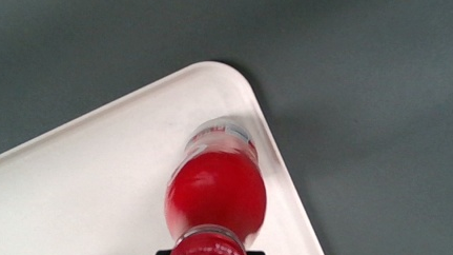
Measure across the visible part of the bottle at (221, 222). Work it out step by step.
True size ≈ 4.6 cm
Opposite edges: (166, 222), (262, 222)
Size in the image = 262 - 166 = 96 px
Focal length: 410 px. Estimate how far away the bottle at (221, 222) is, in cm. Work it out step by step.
Depth = focal length * true size / size in the image = 410 * 4.6 / 96 = 19.6 cm
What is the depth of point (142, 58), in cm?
30.5
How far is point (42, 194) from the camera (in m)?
0.319
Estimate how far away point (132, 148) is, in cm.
31.2
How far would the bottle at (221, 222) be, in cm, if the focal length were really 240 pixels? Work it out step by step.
Depth = focal length * true size / size in the image = 240 * 4.6 / 96 = 11.5 cm
